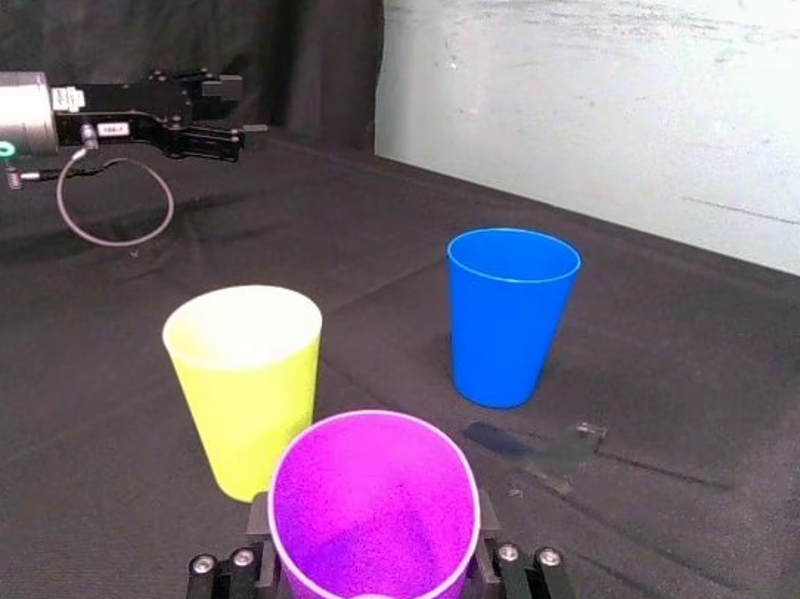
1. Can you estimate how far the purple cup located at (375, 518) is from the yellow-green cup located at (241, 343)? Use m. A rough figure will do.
Roughly 0.11 m.
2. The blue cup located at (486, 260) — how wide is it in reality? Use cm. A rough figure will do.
Roughly 5 cm.
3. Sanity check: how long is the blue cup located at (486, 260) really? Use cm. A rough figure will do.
Roughly 9 cm.
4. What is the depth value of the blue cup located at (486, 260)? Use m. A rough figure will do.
Roughly 0.32 m.
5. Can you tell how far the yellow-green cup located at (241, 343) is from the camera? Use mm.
Roughly 265 mm.
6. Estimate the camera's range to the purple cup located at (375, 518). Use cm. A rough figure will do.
Roughly 19 cm.
